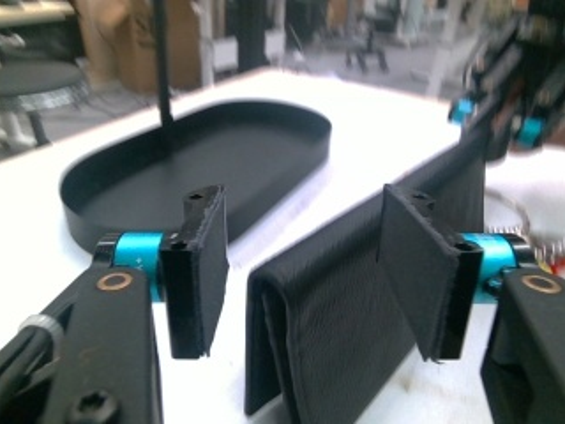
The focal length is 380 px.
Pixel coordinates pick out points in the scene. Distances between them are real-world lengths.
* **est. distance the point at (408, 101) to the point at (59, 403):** 638 mm
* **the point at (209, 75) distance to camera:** 2248 mm
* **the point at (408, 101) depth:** 608 mm
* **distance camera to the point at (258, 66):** 1457 mm
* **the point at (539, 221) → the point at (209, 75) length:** 2181 mm
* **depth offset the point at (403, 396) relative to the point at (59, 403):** 146 mm
